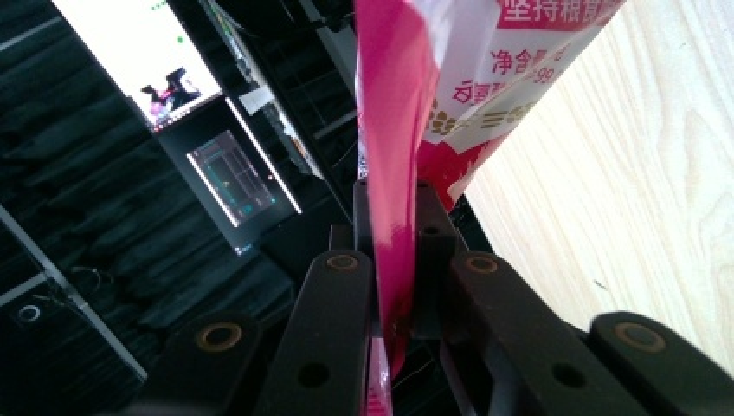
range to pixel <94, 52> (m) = 1.63
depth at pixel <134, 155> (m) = 2.06
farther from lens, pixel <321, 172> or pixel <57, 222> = pixel <57, 222>
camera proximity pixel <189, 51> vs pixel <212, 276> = pixel <189, 51>
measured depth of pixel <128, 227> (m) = 2.09
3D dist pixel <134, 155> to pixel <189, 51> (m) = 0.73
